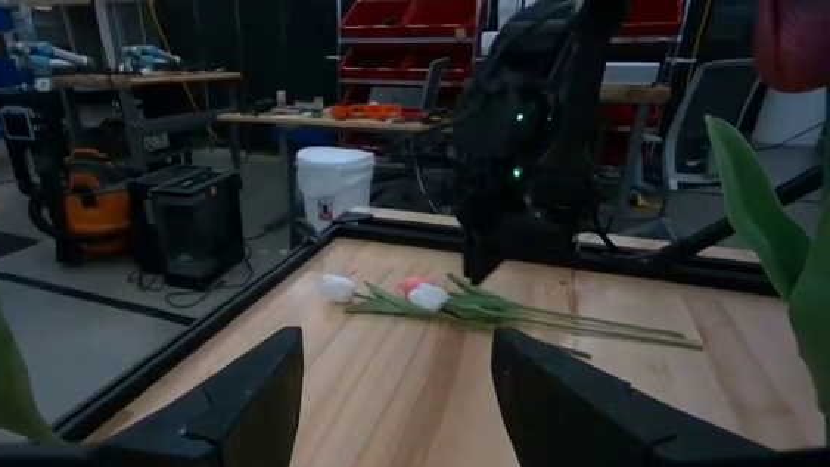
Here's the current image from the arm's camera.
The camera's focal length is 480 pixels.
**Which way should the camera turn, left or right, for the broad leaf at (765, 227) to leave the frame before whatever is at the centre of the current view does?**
Left

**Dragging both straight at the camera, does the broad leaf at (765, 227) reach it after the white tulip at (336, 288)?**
No

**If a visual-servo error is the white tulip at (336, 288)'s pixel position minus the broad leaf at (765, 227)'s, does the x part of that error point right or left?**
Left

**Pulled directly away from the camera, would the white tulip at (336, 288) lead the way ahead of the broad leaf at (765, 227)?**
Yes

